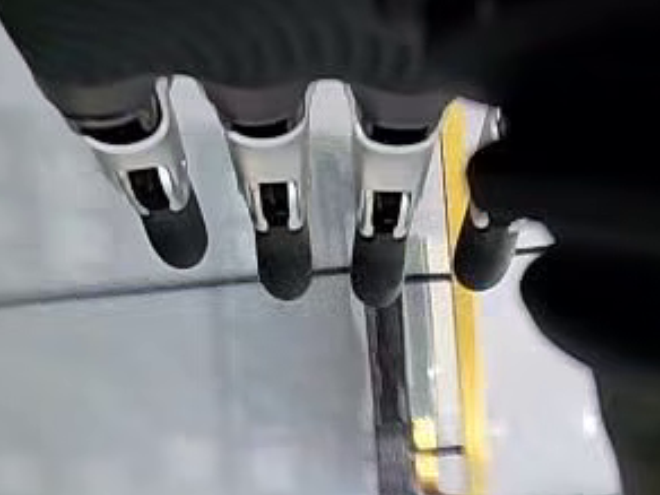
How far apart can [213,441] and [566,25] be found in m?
0.53

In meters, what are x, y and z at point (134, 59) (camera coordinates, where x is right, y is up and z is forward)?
(-0.021, 0.020, 0.084)

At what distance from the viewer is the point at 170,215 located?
0.15 meters

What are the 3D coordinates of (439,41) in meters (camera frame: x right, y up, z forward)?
(0.010, 0.017, 0.066)

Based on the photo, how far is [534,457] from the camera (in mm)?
582

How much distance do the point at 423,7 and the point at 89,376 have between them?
524 millimetres

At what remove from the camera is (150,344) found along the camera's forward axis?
1.809 ft

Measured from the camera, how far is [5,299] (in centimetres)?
54.3

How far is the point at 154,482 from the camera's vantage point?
0.53m

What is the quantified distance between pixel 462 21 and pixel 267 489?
0.53 meters

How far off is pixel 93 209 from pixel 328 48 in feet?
1.72

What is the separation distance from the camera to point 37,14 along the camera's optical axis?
80 mm

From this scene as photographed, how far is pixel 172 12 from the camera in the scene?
0.08m

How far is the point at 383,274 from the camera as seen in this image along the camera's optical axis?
0.17 meters

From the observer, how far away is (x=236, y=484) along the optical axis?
0.54 metres

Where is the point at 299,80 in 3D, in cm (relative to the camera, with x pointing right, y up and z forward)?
(-0.3, 1.8, 8.3)
